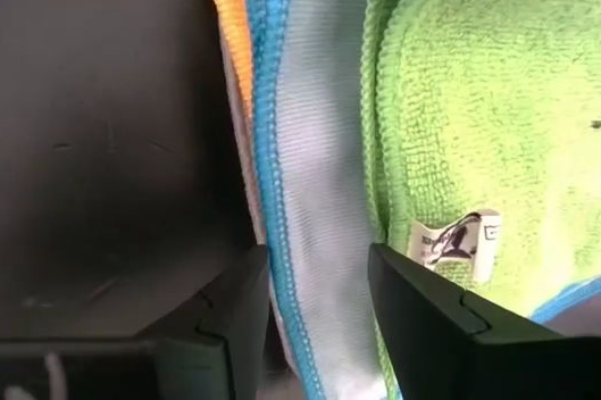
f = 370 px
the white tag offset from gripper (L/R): 0.047 m right.
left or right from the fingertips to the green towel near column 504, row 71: Right.
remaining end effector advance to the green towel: 0.039 m.
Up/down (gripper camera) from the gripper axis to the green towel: Up.
